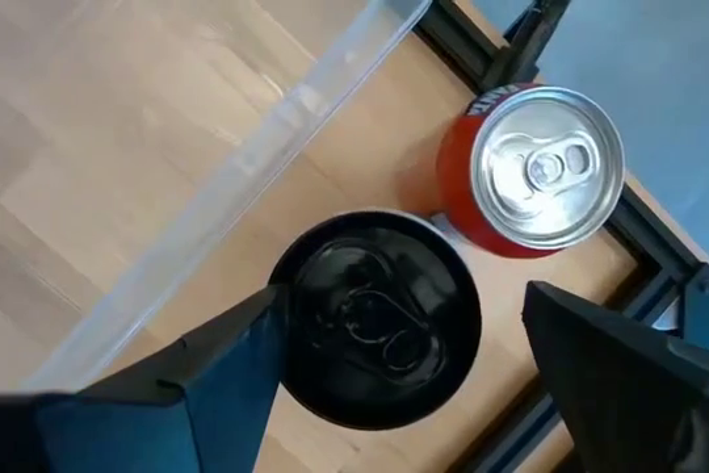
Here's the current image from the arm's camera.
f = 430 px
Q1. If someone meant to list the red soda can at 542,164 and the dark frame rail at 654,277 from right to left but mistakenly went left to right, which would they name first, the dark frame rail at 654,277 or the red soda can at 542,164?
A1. The red soda can

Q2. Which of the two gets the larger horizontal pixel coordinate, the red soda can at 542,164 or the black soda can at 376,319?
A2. The red soda can

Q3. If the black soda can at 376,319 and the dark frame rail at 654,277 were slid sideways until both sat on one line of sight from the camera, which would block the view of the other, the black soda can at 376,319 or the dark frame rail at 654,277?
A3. The black soda can

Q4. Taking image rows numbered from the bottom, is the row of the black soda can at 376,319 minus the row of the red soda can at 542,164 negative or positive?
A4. Negative

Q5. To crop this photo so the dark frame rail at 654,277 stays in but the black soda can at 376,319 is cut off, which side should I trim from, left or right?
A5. Left

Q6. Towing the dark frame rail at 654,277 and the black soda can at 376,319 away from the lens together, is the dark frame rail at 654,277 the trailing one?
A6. No

